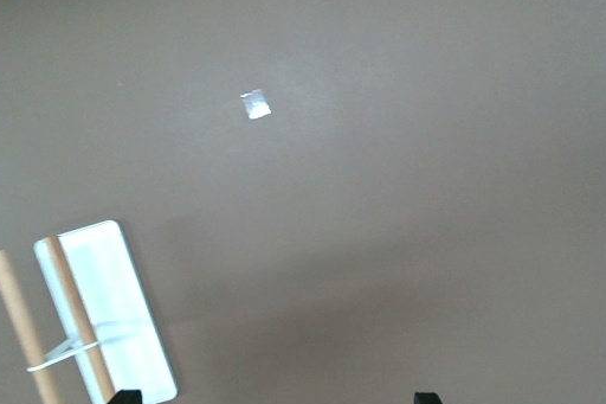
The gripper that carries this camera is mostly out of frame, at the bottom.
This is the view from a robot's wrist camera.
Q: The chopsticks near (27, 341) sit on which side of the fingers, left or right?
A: Left
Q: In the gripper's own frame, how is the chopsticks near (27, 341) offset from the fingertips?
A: Left by 26.2 cm, down by 7.2 cm, forward by 27.0 cm
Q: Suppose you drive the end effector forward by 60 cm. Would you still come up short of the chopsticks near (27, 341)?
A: No
